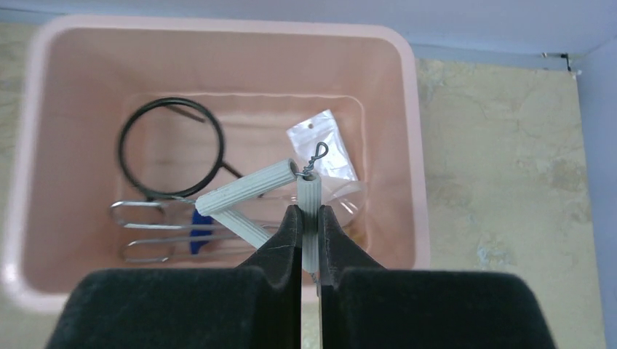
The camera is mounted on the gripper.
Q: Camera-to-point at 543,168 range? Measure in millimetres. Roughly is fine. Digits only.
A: 413
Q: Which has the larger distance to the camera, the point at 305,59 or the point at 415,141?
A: point at 305,59
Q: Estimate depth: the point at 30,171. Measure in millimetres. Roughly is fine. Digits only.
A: 213
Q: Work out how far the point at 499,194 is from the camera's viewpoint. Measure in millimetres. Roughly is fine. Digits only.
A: 400
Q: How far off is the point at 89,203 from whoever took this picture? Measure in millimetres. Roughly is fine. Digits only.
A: 267
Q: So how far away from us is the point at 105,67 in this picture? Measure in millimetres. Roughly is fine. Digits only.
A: 272
